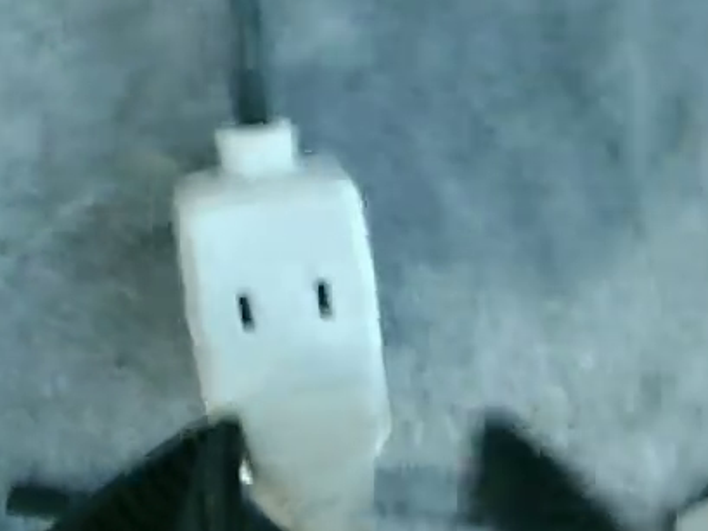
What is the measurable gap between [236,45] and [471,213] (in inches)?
1.92

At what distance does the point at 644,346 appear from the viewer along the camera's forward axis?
150 millimetres

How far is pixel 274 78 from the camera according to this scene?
0.125m

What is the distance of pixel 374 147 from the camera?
0.430ft

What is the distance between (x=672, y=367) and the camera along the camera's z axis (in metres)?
0.152

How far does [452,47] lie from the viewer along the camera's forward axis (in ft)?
0.420

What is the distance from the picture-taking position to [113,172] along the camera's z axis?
124 millimetres

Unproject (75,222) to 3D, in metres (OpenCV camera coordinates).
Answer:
(-0.045, -0.007, 0.125)

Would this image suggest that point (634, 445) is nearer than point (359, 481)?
No

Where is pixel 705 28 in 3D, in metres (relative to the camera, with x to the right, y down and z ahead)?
(0.058, -0.039, 0.135)

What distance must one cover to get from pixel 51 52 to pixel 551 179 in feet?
0.276

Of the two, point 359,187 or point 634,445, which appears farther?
point 634,445

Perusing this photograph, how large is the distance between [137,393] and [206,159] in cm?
4.3

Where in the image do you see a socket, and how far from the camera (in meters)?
(277,293), 0.124 meters

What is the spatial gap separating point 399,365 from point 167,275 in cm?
4.6

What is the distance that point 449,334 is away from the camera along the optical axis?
0.472 ft

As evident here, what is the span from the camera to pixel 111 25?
0.385ft
